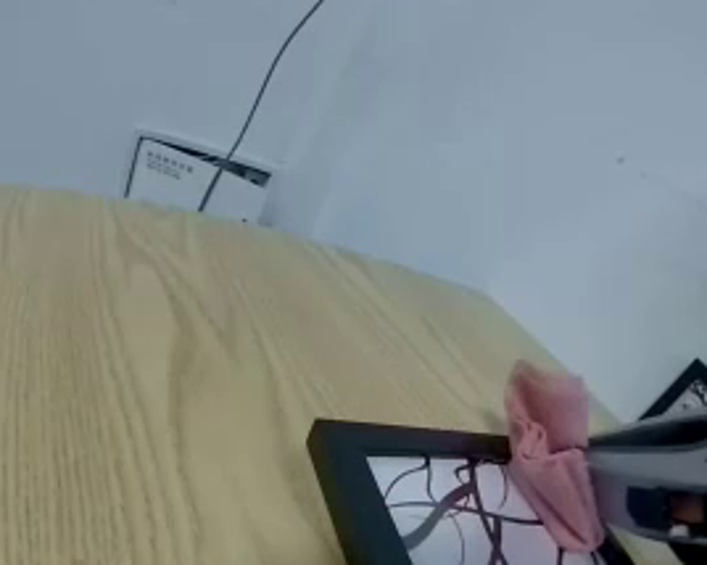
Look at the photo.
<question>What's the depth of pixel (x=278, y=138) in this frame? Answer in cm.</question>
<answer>Close to 92.3 centimetres.</answer>
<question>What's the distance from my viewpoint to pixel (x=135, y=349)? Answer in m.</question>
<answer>The depth is 0.167 metres.</answer>
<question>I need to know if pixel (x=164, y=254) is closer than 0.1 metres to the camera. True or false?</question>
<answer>false</answer>
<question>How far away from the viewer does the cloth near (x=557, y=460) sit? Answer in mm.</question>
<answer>Somewhere near 149 millimetres.</answer>
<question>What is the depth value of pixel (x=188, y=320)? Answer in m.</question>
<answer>Maybe 0.202 metres.</answer>
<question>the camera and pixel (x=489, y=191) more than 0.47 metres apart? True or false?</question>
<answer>true</answer>
